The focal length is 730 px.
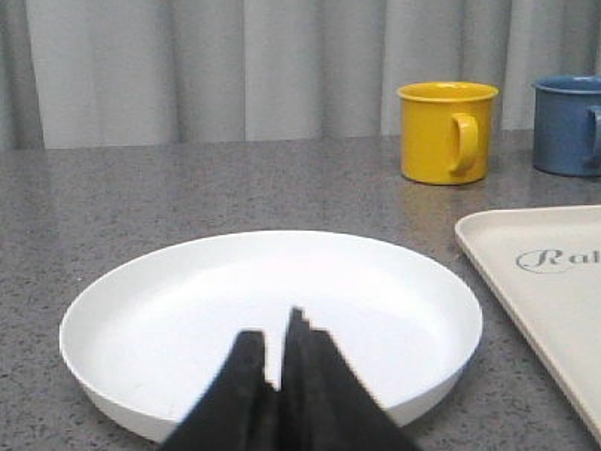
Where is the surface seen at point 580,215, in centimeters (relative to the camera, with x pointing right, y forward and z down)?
(17.5, 46.1, -0.7)

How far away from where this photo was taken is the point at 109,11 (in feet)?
2.208

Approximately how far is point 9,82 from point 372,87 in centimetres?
35.3

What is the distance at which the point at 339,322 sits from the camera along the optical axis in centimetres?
35.8

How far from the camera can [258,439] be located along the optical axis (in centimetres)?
9.0

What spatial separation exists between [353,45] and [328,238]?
0.346 metres

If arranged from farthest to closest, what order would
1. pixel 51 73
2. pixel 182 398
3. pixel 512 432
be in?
pixel 51 73, pixel 182 398, pixel 512 432

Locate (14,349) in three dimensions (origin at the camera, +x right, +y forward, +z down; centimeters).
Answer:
(-13.5, 34.3, 5.8)

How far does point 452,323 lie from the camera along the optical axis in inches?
13.22

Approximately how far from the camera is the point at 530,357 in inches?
12.74

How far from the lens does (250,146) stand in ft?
2.310

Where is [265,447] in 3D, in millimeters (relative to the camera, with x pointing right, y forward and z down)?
(-4, 92, 28)

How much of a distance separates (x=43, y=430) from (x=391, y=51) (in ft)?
1.715

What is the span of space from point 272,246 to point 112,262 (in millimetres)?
101

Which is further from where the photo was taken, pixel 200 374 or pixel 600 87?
pixel 600 87

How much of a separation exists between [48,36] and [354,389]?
65.8 centimetres

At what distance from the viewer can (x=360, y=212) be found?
1.687ft

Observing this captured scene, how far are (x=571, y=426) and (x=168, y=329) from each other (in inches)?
7.22

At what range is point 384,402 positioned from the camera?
0.950 ft

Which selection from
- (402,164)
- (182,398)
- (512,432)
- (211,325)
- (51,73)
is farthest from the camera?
(51,73)

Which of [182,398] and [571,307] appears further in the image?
[571,307]

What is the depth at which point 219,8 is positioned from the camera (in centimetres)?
68.9

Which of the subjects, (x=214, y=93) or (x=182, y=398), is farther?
(x=214, y=93)
